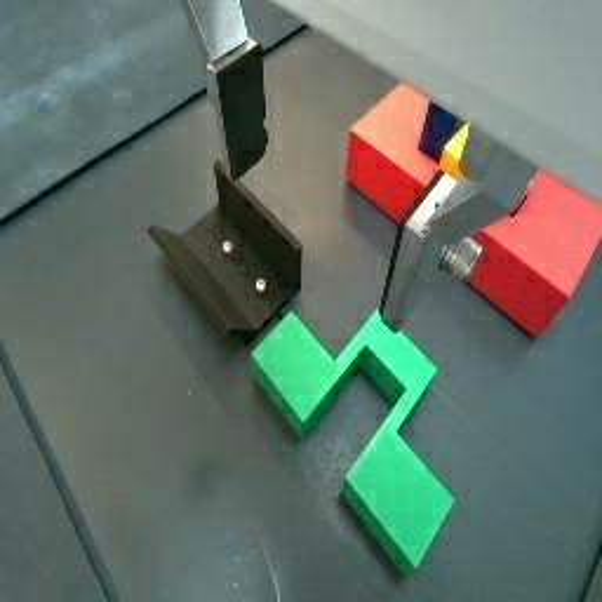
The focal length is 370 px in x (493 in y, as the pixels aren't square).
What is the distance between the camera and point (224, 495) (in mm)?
276

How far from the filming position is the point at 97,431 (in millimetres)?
296

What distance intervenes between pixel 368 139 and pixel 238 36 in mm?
254

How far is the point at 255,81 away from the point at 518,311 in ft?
0.961

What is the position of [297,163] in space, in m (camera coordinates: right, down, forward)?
(0.004, -0.123, 0.439)

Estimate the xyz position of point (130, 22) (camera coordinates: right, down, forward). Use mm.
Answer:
(-201, -256, 446)

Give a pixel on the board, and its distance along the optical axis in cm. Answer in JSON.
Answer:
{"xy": [396, 471], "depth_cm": 25.5}

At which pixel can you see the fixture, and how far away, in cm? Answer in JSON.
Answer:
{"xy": [231, 259], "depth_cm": 36.5}

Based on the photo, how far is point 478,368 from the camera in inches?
12.71

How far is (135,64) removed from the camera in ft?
1.472

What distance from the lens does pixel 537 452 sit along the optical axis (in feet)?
0.954

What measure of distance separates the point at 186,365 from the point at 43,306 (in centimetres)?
15.3

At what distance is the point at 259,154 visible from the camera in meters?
0.174

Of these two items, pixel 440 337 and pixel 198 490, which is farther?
pixel 440 337

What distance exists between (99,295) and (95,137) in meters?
0.166

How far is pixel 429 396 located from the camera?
31.1 centimetres

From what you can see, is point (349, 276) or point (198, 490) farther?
point (349, 276)

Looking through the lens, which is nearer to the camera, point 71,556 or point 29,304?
point 71,556

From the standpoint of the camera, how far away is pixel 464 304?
35.2 cm
